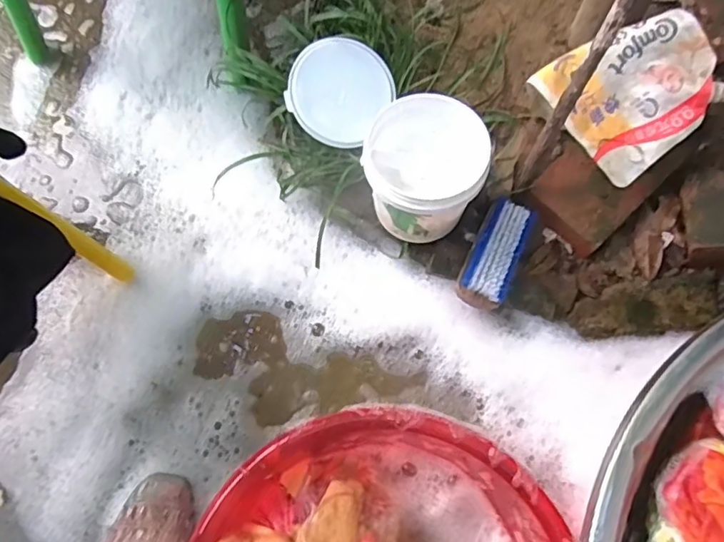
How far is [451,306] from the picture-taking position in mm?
660

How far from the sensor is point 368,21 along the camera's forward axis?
2.203 ft

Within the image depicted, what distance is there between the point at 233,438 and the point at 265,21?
1.909 feet

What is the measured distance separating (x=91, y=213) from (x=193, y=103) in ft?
0.66

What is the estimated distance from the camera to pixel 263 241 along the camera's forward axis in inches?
27.43

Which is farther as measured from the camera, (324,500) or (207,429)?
(207,429)

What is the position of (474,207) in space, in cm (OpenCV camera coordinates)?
(13.5, -7.6, 66.7)

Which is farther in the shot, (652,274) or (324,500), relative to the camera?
(652,274)

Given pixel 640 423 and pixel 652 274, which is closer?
pixel 640 423

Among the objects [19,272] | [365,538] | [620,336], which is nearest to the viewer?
[19,272]

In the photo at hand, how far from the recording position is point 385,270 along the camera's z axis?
67.3cm

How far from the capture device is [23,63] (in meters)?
0.80

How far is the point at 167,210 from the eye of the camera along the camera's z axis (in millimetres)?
715

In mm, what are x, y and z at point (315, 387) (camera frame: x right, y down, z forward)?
(-55, 137, 652)

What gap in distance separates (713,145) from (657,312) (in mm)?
242

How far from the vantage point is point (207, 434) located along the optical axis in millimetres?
632

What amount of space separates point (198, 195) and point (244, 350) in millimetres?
213

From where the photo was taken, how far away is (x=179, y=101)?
0.77 m

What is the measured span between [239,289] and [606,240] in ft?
1.45

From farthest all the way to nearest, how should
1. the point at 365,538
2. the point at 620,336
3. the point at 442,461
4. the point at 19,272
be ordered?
the point at 620,336 > the point at 442,461 > the point at 365,538 > the point at 19,272

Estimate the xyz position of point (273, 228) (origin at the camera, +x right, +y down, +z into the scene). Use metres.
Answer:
(-0.112, -0.053, 0.700)

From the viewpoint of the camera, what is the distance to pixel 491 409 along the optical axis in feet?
2.07

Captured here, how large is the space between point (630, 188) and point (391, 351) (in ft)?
1.11
